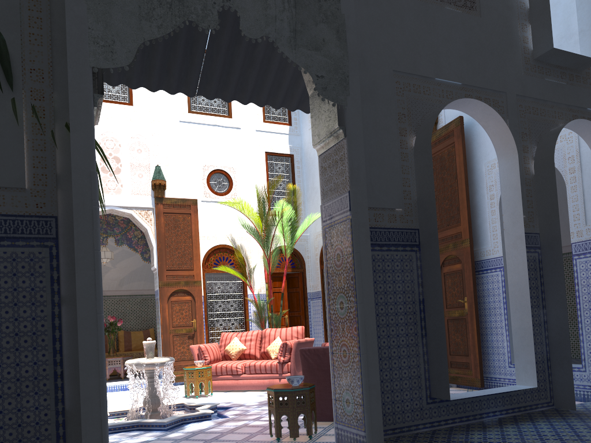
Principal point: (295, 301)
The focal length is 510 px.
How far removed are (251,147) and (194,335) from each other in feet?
9.53

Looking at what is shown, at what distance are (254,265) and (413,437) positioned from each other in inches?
199

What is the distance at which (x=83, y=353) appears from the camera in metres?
1.78

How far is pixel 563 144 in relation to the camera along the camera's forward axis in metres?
3.83

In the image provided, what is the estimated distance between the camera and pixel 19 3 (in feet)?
6.67

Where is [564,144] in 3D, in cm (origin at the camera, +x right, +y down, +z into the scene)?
(204, -119, 383)

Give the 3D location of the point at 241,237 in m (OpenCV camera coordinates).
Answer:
(-0.78, -0.92, 7.28)

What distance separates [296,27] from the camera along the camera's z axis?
2.23 metres

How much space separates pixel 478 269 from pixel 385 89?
2.39 metres

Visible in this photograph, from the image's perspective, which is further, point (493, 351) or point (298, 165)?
point (298, 165)

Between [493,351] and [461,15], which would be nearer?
[461,15]

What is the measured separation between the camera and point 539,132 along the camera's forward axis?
3.29 metres

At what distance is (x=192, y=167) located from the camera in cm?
705

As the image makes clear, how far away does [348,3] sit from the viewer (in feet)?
7.77

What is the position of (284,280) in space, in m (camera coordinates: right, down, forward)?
(-0.14, -0.27, 6.62)

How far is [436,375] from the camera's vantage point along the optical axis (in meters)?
2.72

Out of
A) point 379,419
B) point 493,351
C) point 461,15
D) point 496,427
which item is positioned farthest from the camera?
point 493,351

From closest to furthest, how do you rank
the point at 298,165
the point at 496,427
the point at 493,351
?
the point at 496,427, the point at 493,351, the point at 298,165

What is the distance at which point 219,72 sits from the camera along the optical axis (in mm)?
2975

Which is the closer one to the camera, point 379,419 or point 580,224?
point 379,419

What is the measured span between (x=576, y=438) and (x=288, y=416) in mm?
1519

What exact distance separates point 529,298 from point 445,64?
57.3 inches

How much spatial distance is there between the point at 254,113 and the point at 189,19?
573 cm
